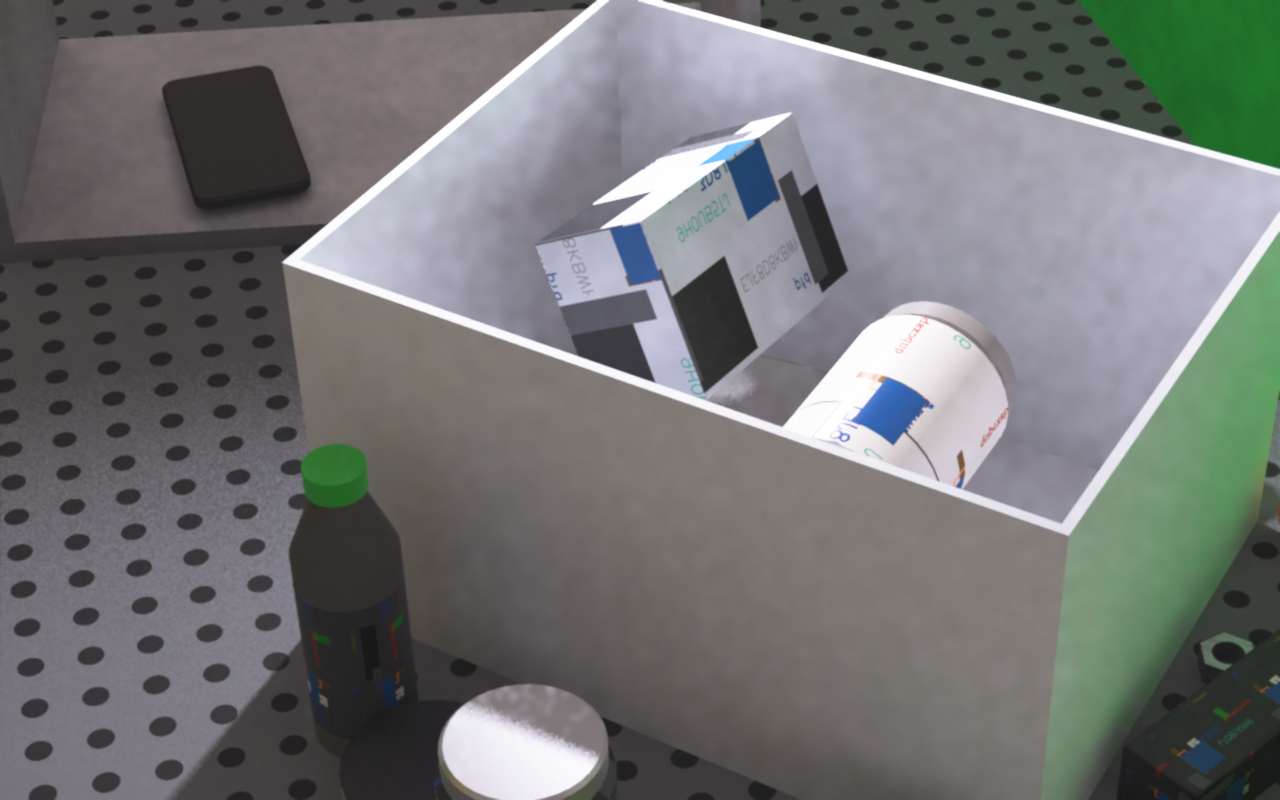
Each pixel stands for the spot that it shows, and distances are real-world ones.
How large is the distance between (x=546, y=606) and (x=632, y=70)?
33.9cm

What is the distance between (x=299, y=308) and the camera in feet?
3.930

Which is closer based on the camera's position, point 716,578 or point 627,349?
point 716,578

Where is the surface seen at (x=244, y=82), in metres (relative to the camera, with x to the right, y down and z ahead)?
(-0.268, -0.215, 1.698)

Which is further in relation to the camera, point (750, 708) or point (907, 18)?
point (907, 18)

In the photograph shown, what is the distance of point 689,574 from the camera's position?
1.156 m

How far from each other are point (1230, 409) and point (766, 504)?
0.844 ft

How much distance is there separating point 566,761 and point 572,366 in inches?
7.15

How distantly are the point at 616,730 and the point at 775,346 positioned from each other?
30.8cm

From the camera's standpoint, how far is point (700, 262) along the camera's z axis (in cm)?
123.2

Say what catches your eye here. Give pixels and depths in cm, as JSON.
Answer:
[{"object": "bottle", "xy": [349, 599], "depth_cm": 116.5}, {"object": "phone", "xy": [235, 137], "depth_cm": 164.3}]

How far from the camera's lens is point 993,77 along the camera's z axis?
1722 mm

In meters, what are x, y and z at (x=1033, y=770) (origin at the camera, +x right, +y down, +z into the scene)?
(0.174, 0.164, 1.107)

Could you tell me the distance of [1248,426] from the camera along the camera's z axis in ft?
4.132

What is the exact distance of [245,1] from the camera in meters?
1.832

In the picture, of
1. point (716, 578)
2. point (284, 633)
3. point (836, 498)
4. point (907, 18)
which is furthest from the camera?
point (907, 18)

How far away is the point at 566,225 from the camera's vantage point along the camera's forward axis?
125.1cm

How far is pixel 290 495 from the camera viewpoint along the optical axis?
4.567ft
